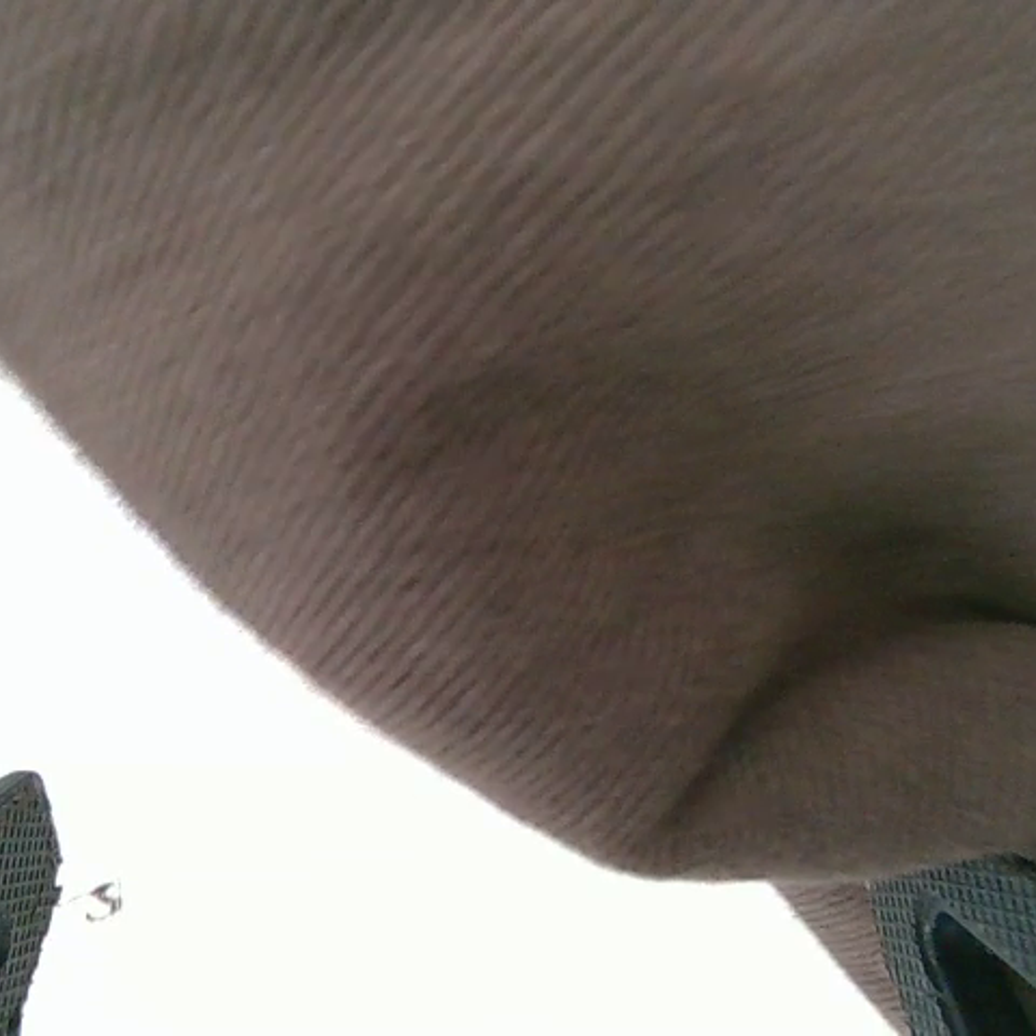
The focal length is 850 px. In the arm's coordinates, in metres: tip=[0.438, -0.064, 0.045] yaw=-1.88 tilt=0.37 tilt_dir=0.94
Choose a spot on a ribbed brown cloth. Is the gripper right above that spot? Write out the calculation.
Ribbed brown cloth: at (579, 389)
Where the gripper would land: (552, 651)
Error right in the picture ≈ 0.016 m
Error up in the picture ≈ 0.052 m
Picture right, in the arm's axes = (cos(yaw), sin(yaw)) = (cos(-1.88), sin(-1.88)) = (-0.304, -0.953)
Picture up, in the arm's axes = (-sin(yaw), cos(yaw)) = (0.953, -0.304)
Move = error right * picture right + error up * picture up = 0.016 * (-0.304, -0.953) + 0.052 * (0.953, -0.304) = (0.045, -0.031) m
Goal = tip + move = (0.438, -0.064) + (0.045, -0.031) = (0.483, -0.095) m
Length of the move = sqrt(0.045^2 + (-0.031)^2) = 0.055 m
Lined up (within 0.02 m)? 0.055 >= 0.02, so no
